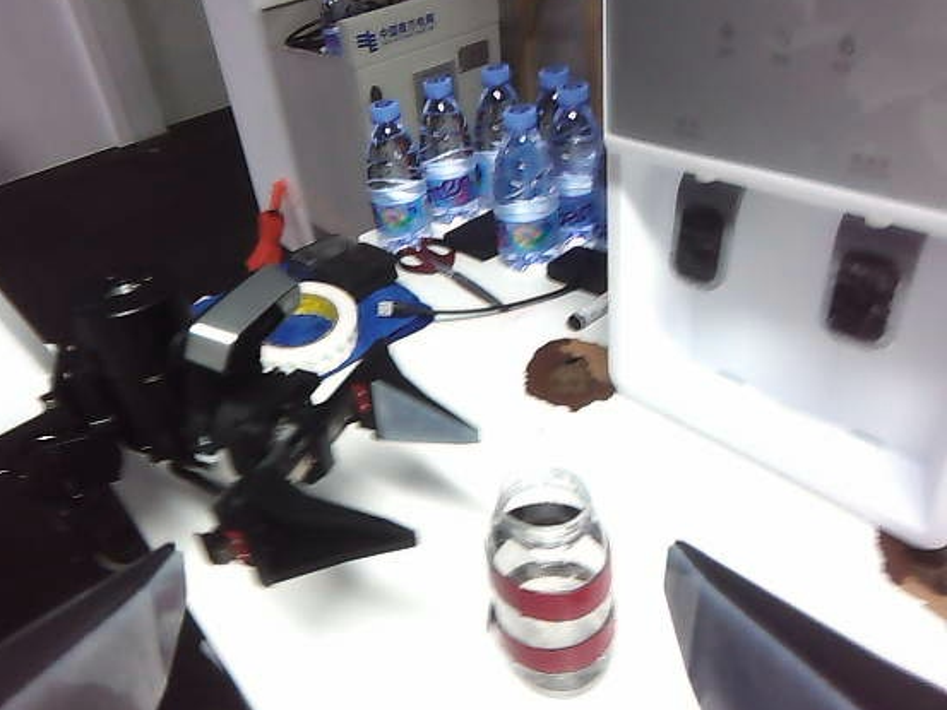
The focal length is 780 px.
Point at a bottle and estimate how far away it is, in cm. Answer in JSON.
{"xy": [526, 195], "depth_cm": 79.5}
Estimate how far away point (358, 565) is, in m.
0.541
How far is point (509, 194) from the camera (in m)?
0.802
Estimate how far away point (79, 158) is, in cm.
388.4
